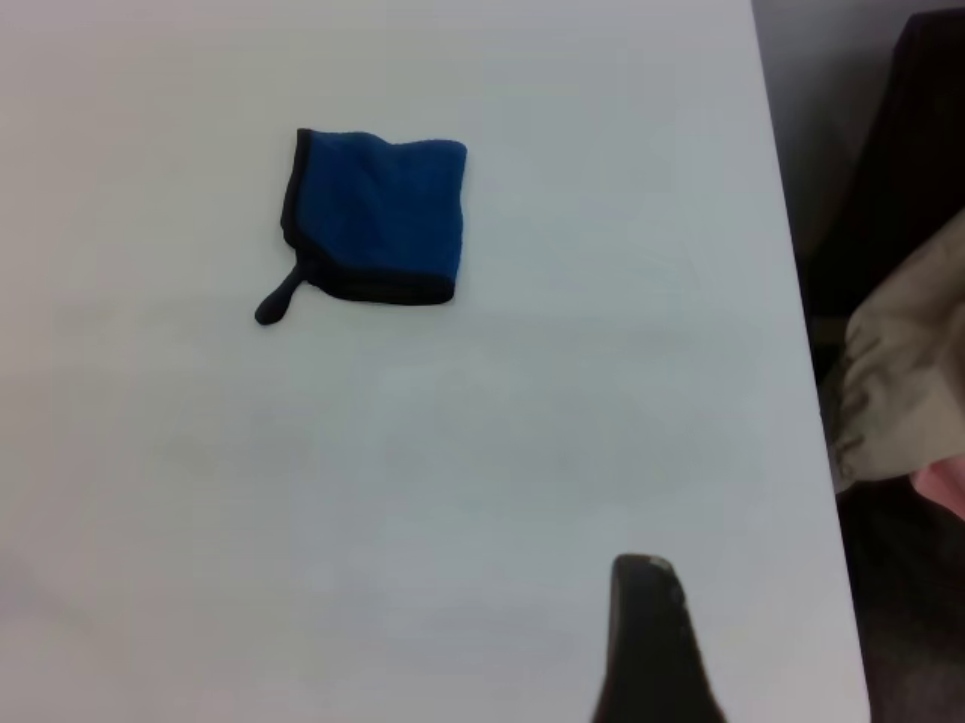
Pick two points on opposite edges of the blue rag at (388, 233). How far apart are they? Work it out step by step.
Actual span ~ 11.0 cm
Opposite edges: (281, 226), (461, 239)
Span in pixels = sqrt((461 - 281)**2 + (239 - 226)**2) = 180 px
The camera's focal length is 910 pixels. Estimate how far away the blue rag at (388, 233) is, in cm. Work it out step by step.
Distance = focal length * actual span / span in pixels = 910 * 11.0 / 180 = 55.6 cm
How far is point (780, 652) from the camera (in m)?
0.45
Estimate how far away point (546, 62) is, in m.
0.63
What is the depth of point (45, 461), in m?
0.49
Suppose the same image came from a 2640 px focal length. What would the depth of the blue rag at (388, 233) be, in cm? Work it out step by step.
Distance = focal length * actual span / span in pixels = 2640 * 11.0 / 180 = 161.3 cm
